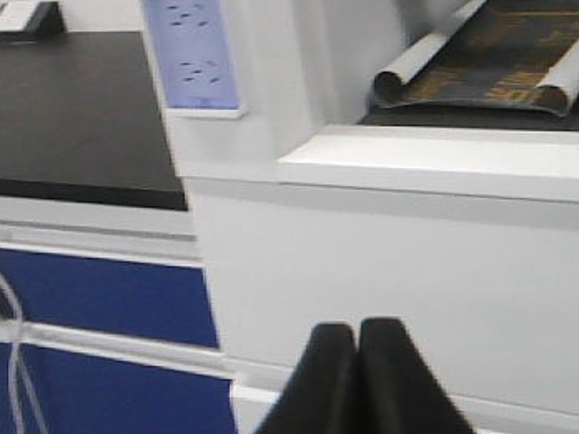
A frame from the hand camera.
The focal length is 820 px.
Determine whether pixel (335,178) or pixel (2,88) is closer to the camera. Pixel (335,178).
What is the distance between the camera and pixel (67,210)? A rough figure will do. 956 mm.
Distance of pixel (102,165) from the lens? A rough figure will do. 961 mm.
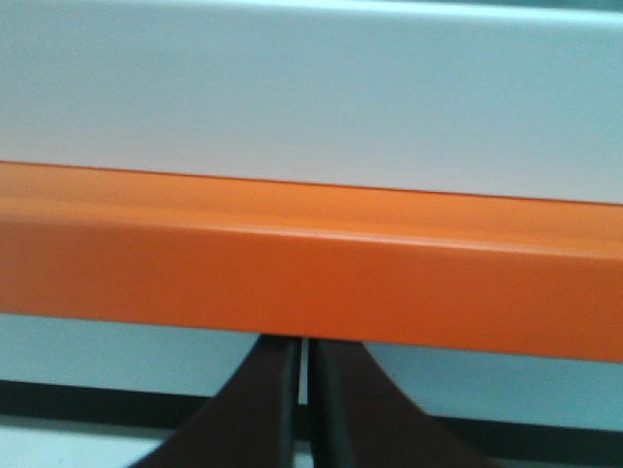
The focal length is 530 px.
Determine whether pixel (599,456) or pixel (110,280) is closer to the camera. Pixel (110,280).
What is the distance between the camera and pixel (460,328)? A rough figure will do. 96 mm.
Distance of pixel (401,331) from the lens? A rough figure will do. 96 mm.
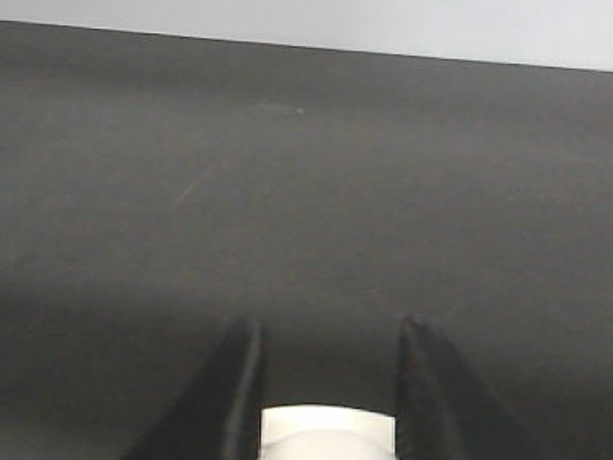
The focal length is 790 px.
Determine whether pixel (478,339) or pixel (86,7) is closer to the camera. Pixel (478,339).
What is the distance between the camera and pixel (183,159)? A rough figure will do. 508 mm.
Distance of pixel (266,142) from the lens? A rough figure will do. 532 mm.
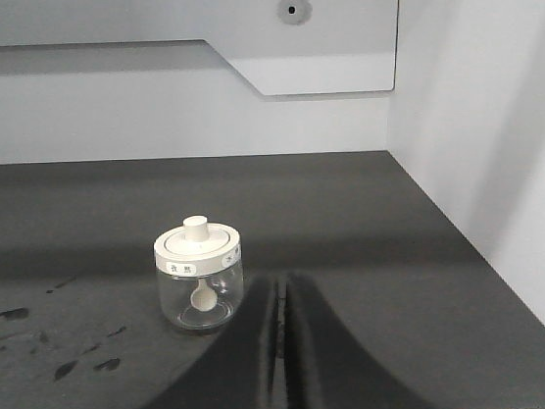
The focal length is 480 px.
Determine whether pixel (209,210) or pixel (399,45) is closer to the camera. Pixel (209,210).
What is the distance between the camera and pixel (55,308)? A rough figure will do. 510 mm.
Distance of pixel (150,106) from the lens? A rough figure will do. 974 mm.
